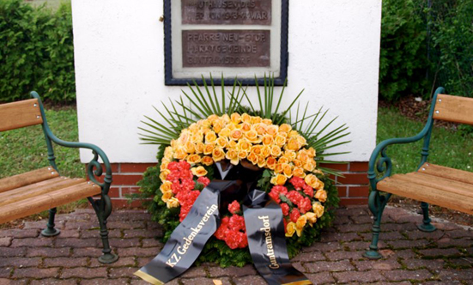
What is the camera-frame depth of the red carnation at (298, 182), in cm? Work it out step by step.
Edges: (290, 183), (305, 183)
Real size across the line of sight ~ 9.5 cm
Apparent size = 305 - 290 = 15 px
Focal length ~ 620 px
Depth = focal length * real size / apparent size = 620 * 9.5 / 15 = 392.7 cm
